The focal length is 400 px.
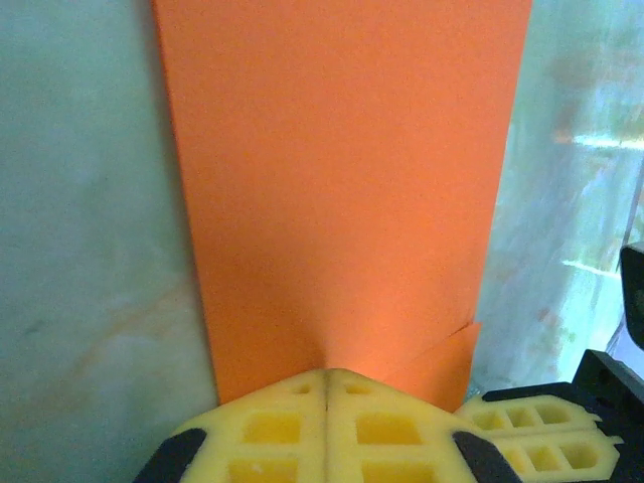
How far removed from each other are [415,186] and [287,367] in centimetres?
5.3

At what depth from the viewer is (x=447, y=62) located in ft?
0.31

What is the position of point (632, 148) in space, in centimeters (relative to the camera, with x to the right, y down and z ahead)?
(22.4, -6.7, 28.2)

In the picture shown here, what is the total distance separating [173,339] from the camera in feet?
0.21

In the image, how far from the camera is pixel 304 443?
6.0 cm

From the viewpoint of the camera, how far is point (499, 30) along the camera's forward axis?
106 mm

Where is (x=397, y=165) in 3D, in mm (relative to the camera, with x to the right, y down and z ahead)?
(18, -17, 91)

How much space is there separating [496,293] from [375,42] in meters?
0.12

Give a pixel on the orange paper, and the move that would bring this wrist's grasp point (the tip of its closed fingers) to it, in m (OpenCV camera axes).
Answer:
(342,181), offset (0.003, -0.042, -0.015)

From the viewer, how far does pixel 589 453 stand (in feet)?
0.43

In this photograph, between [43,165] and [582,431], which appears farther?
[582,431]

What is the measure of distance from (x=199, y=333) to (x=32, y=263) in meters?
0.03

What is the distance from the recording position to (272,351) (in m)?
0.08

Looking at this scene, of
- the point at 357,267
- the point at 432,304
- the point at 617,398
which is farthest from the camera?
the point at 617,398

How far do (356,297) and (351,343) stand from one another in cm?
1.3

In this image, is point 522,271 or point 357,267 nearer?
point 357,267

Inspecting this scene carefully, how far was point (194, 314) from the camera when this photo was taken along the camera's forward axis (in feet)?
0.21

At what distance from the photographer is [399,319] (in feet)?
0.37
